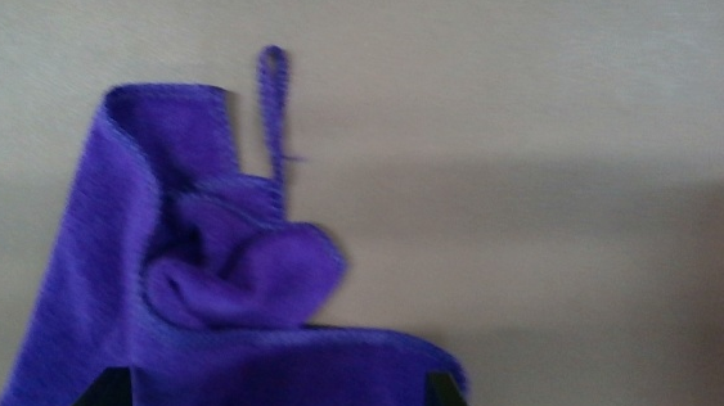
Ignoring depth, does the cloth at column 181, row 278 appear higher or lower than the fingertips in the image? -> higher
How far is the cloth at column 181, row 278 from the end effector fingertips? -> approx 50 millimeters
